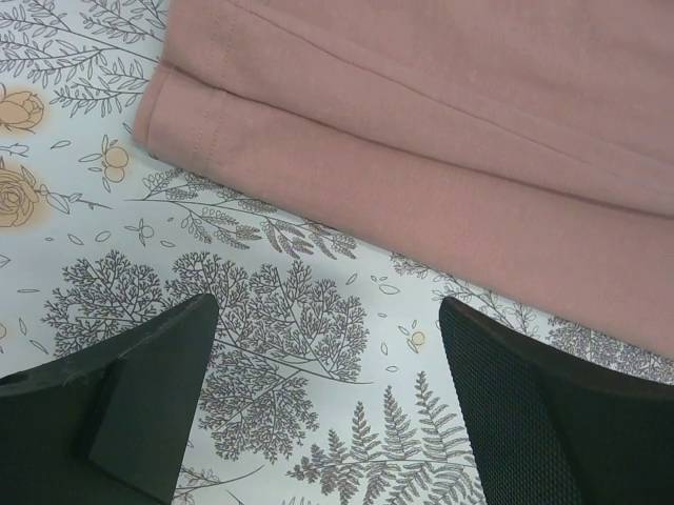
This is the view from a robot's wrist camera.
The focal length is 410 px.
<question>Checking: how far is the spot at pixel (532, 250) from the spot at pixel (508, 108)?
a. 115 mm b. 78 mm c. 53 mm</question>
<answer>b</answer>
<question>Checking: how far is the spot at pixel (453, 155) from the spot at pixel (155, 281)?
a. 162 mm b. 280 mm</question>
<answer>a</answer>
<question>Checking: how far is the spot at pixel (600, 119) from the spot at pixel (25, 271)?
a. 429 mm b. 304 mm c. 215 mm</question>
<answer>b</answer>
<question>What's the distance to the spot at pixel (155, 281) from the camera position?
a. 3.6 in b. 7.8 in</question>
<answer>b</answer>
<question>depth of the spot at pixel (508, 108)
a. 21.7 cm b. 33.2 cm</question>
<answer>a</answer>
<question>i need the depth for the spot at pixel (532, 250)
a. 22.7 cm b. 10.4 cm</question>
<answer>a</answer>
